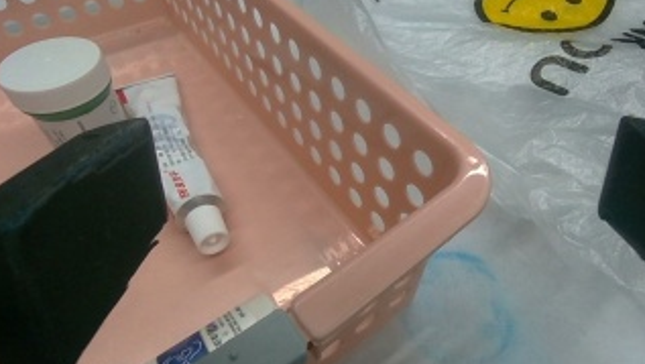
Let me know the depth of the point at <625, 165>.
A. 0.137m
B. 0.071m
B
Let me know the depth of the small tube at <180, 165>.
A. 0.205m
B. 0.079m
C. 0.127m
A
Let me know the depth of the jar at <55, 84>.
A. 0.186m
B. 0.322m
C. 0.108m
A
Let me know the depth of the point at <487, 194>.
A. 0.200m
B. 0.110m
B
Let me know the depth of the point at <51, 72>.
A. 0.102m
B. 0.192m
B
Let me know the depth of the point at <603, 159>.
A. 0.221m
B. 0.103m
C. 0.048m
A
